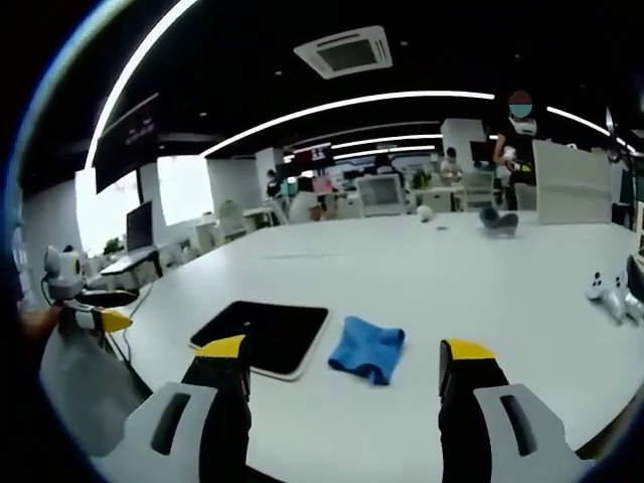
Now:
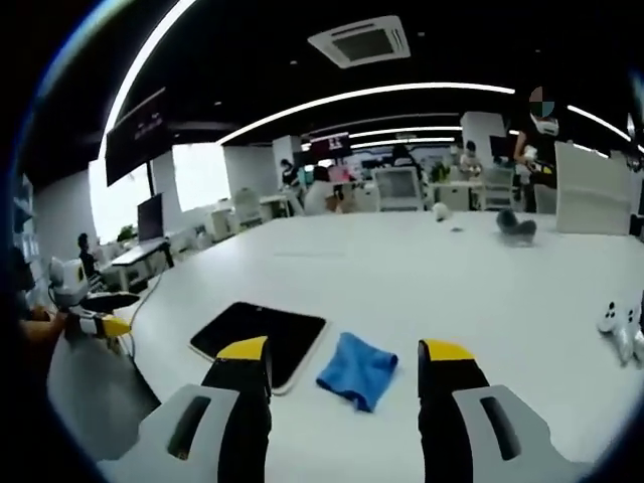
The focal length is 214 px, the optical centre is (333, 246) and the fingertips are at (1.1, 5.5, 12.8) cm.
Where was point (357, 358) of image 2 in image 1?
[365, 337]
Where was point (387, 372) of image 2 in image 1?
[396, 347]
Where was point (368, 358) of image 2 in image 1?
[375, 336]
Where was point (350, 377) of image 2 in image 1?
[361, 355]
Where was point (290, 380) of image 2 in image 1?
[301, 365]
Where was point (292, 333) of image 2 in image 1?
[297, 323]
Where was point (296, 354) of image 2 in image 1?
[304, 342]
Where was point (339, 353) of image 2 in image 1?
[347, 335]
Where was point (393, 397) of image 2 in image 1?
[406, 370]
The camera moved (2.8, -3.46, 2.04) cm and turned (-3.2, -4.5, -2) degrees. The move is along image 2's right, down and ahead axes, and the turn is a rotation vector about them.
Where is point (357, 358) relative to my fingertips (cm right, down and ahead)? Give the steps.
Match in image 1: (365, 337)
Lens distortion: too large to triangulate
Depth by eye ≈ 23.5 cm
Right of the camera ≈ 3.0 cm
Down from the camera ≈ 13.7 cm
Offset = (right, down, depth) - fingertips = (3.0, 13.7, 23.5) - (1.1, 5.5, 12.8) = (1.9, 8.2, 10.7) cm
If I closed now, would that point be between the fingertips? no
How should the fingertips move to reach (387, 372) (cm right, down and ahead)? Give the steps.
Match in image 1: (396, 347)
Lens distortion: too large to triangulate
Depth by eye ≈ 21.8 cm
Right of the camera ≈ 6.5 cm
Down from the camera ≈ 15.2 cm
Offset = (right, down, depth) - fingertips = (6.5, 15.2, 21.8) - (1.1, 5.5, 12.8) = (5.4, 9.7, 9.0) cm
If I closed now, would that point be between the fingertips? no
